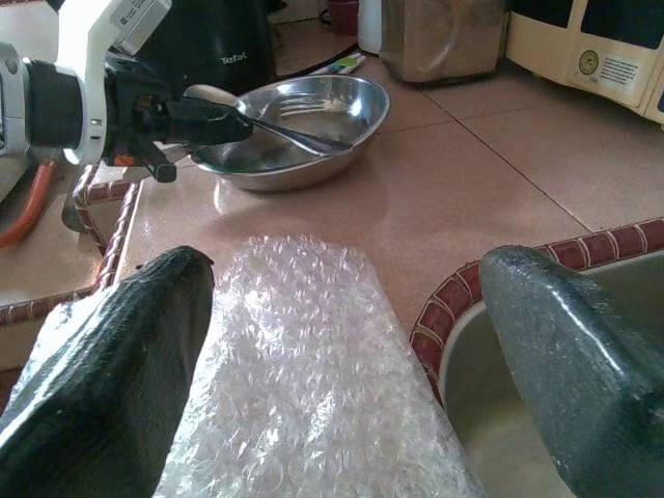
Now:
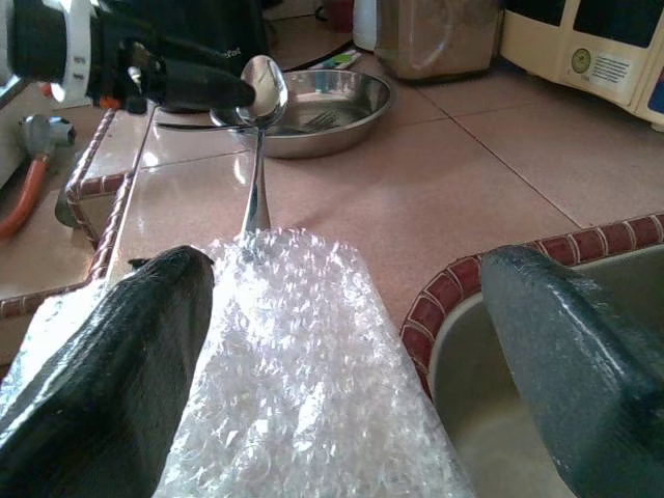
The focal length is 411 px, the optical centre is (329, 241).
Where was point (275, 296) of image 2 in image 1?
[284, 303]
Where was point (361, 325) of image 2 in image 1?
[371, 332]
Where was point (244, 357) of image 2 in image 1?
[254, 365]
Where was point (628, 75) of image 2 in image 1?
[637, 76]
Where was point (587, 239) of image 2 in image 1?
[598, 242]
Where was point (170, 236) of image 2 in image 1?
[178, 241]
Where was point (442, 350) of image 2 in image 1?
[452, 355]
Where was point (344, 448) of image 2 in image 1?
[357, 458]
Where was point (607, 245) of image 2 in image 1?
[618, 249]
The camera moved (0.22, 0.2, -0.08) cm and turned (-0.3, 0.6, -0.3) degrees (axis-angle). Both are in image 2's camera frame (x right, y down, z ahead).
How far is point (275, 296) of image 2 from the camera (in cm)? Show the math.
In image 1: (284, 303)
Lens distortion: small
Without the rotation = (284, 303) rotated by (0.3, -0.6, 0.3) degrees = (279, 301)
Shift in y = 301 − 296 = 5 px, too small to triangulate
Depth ≈ 18.1 cm
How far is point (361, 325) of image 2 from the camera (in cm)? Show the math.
In image 1: (371, 332)
Lens distortion: small
Without the rotation = (371, 332) rotated by (0.3, -0.6, 0.3) degrees = (366, 330)
Shift in x = 366 − 361 = 5 px, too small to triangulate
Depth ≈ 16.4 cm
